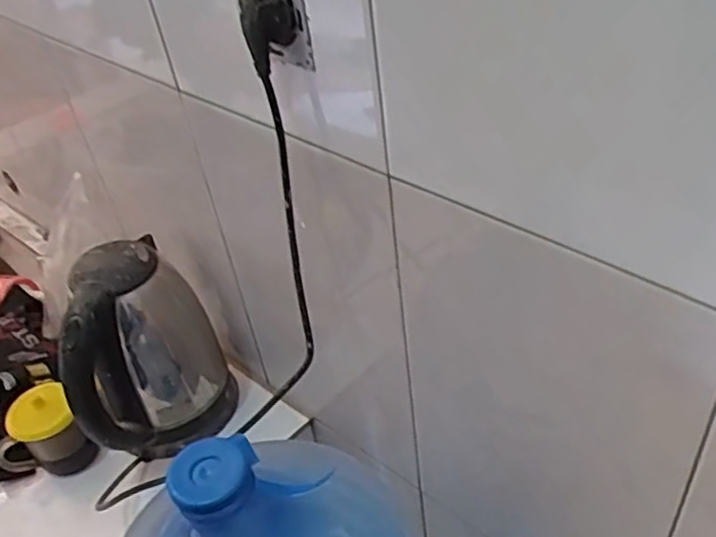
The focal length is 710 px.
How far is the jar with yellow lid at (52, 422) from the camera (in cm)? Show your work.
Opposite edges: (24, 392), (73, 474)
Real size ≈ 11.1 cm
Apparent size = √((73 − 24)² + (474 − 392)²) = 96 px
Distance = focal length × real size ÷ apparent size = 710 × 11.1 ÷ 96 = 82.1 cm
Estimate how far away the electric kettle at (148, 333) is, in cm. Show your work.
Opposite edges: (89, 248), (178, 451)
Real size ≈ 24.7 cm
Apparent size = √((178 − 89)² + (451 − 248)²) = 222 px
Distance = focal length × real size ÷ apparent size = 710 × 24.7 ÷ 222 = 79.0 cm
